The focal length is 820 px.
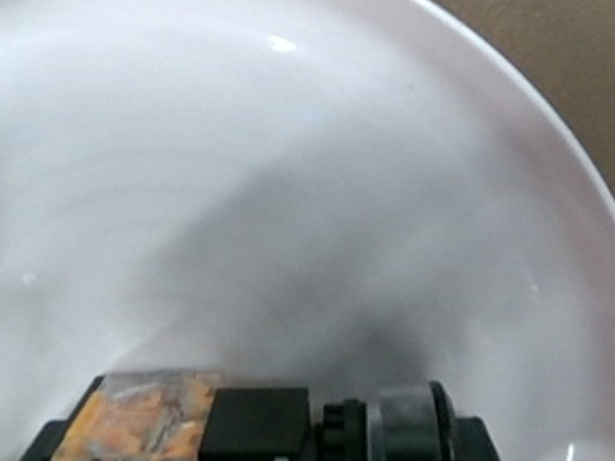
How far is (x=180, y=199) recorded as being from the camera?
155mm

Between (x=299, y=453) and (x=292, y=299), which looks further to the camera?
(x=292, y=299)

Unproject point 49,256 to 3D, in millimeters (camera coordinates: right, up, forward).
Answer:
(-49, -5, 158)

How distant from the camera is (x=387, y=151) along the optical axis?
0.150 m

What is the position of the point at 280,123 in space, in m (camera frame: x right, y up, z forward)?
(-0.005, 0.020, 0.150)

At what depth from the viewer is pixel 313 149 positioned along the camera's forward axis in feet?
0.495

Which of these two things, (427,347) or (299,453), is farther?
(427,347)

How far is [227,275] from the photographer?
0.518ft

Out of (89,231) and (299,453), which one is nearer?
(299,453)

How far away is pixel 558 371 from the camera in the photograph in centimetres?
15.4

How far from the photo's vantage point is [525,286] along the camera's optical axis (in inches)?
6.00

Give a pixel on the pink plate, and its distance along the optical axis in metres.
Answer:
(271, 106), 0.149 metres

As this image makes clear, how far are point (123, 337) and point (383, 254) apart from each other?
2.07 inches

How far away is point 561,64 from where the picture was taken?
0.148m

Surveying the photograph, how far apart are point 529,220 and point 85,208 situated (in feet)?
0.272

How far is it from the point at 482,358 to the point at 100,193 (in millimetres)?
79

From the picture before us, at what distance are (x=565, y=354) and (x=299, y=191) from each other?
5.8 centimetres

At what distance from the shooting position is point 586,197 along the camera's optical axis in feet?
0.465
